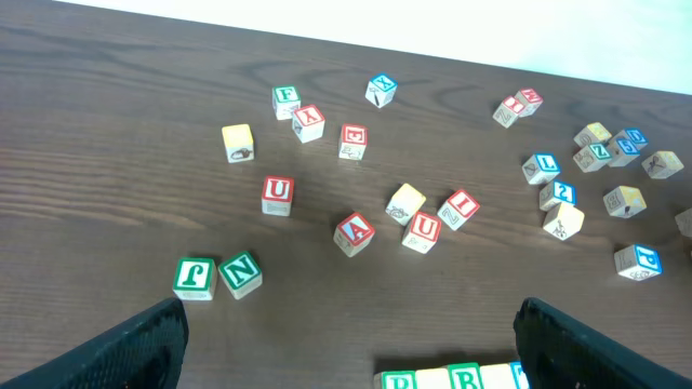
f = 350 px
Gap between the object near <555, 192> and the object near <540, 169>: 14 millimetres
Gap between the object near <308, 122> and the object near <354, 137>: 22 millimetres
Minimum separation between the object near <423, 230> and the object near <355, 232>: 37 millimetres
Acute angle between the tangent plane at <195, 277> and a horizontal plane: 1 degree
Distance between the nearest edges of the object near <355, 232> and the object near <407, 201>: 43 millimetres
